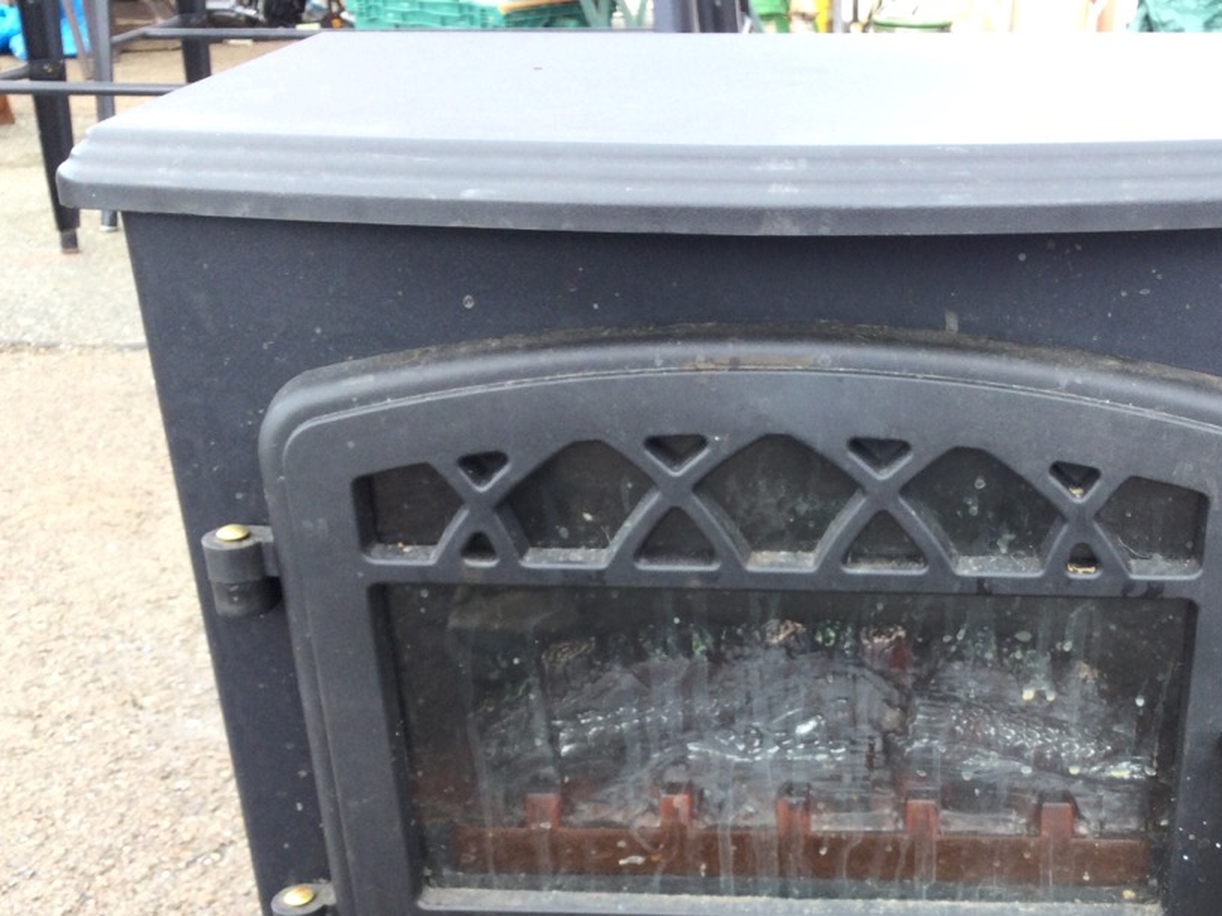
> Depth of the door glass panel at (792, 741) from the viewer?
108 centimeters
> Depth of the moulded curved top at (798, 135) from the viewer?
96 centimeters
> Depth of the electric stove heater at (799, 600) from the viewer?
103 centimeters
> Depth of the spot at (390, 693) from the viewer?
103 centimeters
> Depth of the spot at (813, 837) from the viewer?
109 centimeters
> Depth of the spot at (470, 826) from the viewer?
108 centimeters
